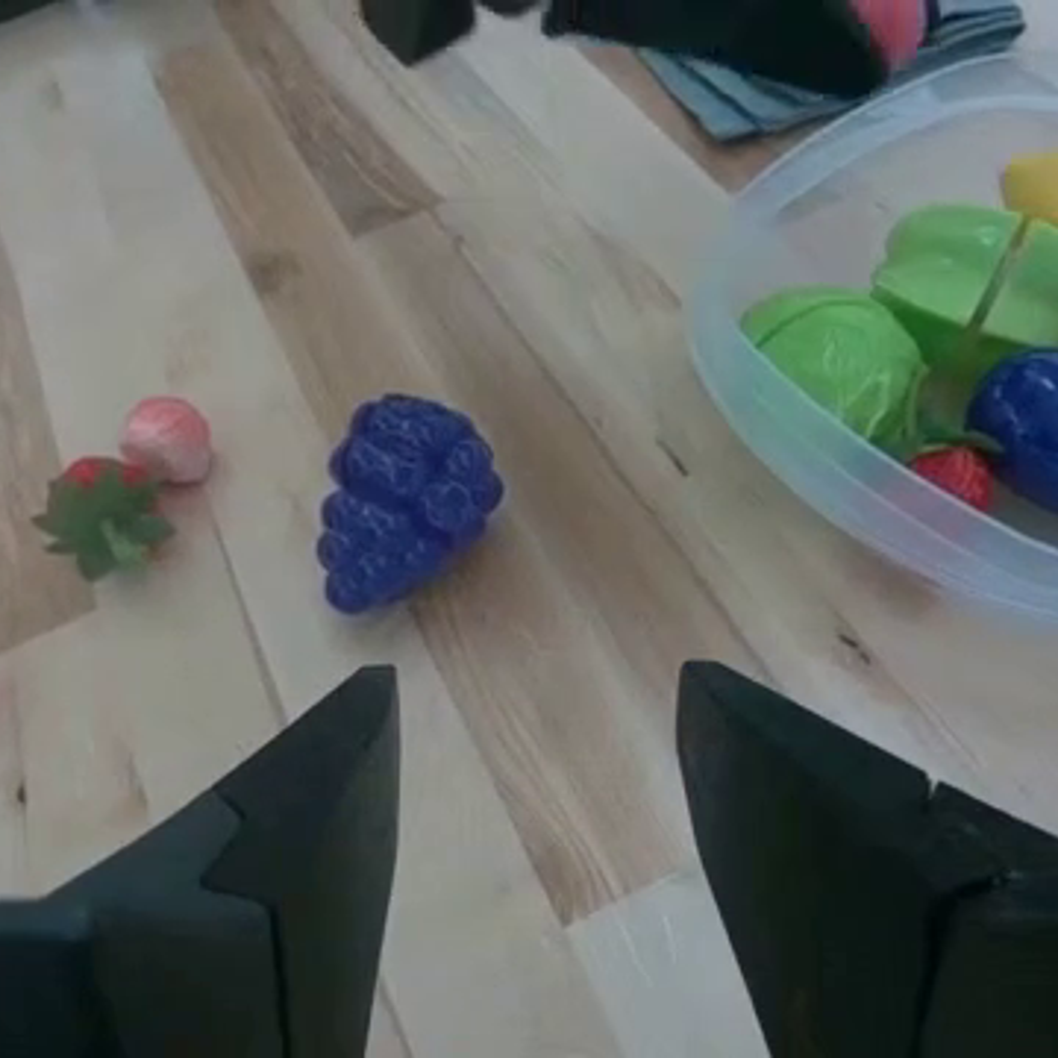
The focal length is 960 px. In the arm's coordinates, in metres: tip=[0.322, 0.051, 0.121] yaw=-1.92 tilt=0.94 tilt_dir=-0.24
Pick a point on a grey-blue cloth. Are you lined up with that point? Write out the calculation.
Grey-blue cloth: pixel (745, 104)
Going straight down, the gripper lands at: (581, 934)
Error right in the picture ≈ 0.085 m
Error up in the picture ≈ 0.298 m
Picture right, in the arm's axes = (cos(yaw), sin(yaw)) = (cos(-1.92), sin(-1.92)) = (-0.342, -0.940)
Picture up, in the arm's axes = (-sin(yaw), cos(yaw)) = (0.940, -0.342)
Move = error right × picture right + error up × picture up = 0.085 × (-0.342, -0.940) + 0.298 × (0.940, -0.342) = (0.251, -0.182) m
New position = tip + move = (0.322, 0.051) + (0.251, -0.182) = (0.573, -0.131) m
Distance to move = √(0.251² + (-0.182)²) = 0.310 m
Lined up (within 0.02 m)? 0.310 ≥ 0.02, so no
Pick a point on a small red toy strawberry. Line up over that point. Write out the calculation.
Small red toy strawberry: pixel (104, 524)
Going straight down, the gripper lands at: (581, 934)
Error right in the picture ≈ -0.135 m
Error up in the picture ≈ 0.117 m
Picture right, in the arm's axes = (cos(yaw), sin(yaw)) = (cos(-1.92), sin(-1.92)) = (-0.342, -0.940)
Picture up, in the arm's axes = (-sin(yaw), cos(yaw)) = (0.940, -0.342)
Move = error right × picture right + error up × picture up = -0.135 × (-0.342, -0.940) + 0.117 × (0.940, -0.342) = (0.156, 0.087) m
New position = tip + move = (0.322, 0.051) + (0.156, 0.087) = (0.478, 0.138) m
Distance to move = √(0.156² + 0.087²) = 0.179 m
Lined up to begin with (within 0.02 m)? 0.179 ≥ 0.02, so no
